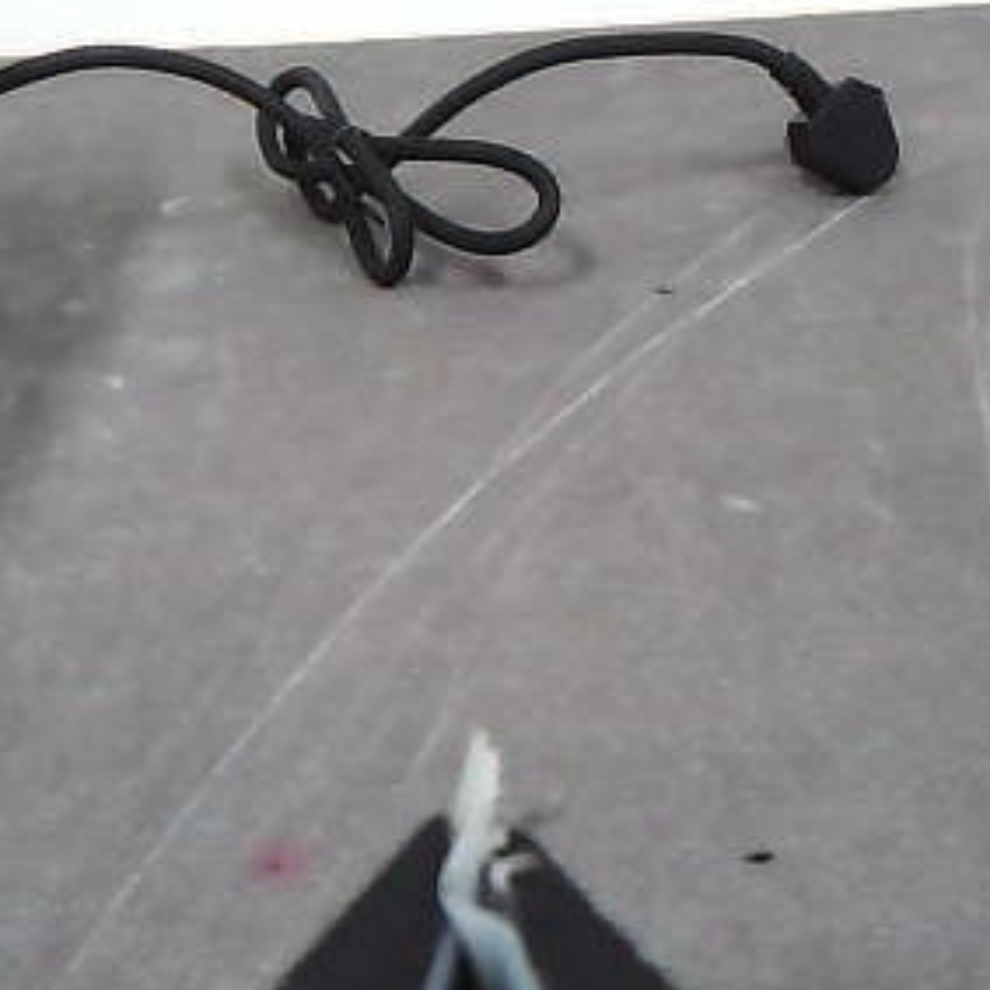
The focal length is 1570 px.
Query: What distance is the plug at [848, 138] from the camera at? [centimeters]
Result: In this image, the depth of the plug at [848, 138] is roughly 51.6 cm.
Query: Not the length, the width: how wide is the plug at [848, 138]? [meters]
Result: The real-world width of the plug at [848, 138] is close to 0.031 m.
